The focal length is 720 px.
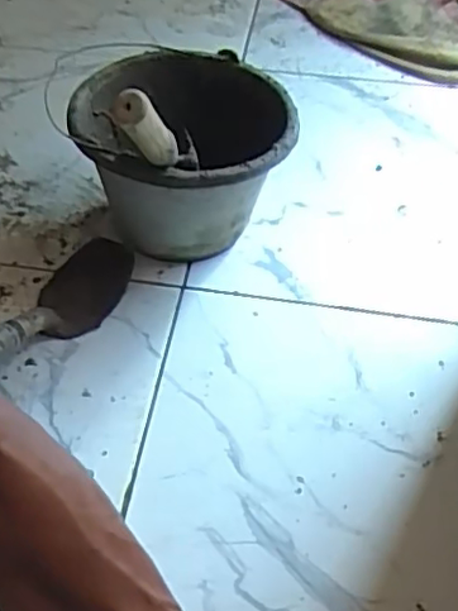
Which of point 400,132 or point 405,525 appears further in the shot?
point 400,132

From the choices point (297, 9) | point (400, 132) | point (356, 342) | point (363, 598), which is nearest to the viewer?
point (363, 598)

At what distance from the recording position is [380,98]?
1.120m

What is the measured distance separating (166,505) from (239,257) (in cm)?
33.3

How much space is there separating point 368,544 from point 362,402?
5.91 inches

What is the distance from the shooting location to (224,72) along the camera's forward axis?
82.5 centimetres

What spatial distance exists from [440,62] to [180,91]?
1.871 ft

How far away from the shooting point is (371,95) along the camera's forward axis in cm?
112.6

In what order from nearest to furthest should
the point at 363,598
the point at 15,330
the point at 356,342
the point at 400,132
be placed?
the point at 363,598 < the point at 15,330 < the point at 356,342 < the point at 400,132

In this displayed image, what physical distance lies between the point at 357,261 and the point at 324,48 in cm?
50.7

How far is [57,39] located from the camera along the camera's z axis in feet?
3.947

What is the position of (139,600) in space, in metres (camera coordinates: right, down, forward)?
(-0.043, 0.143, 0.342)

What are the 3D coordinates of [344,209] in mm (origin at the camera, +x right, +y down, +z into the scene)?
(146, -121, 931)

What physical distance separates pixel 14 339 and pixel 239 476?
0.816 feet

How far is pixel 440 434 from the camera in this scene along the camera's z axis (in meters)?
0.690

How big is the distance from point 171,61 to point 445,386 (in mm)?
462

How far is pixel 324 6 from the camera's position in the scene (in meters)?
1.288

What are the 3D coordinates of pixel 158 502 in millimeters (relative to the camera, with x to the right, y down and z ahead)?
(-61, 172, 619)

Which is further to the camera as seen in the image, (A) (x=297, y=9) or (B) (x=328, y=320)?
(A) (x=297, y=9)

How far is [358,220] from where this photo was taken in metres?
0.919

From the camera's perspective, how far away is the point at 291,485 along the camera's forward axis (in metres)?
0.639

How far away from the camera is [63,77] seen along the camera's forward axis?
1.121 m

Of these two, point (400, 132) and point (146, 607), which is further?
point (400, 132)
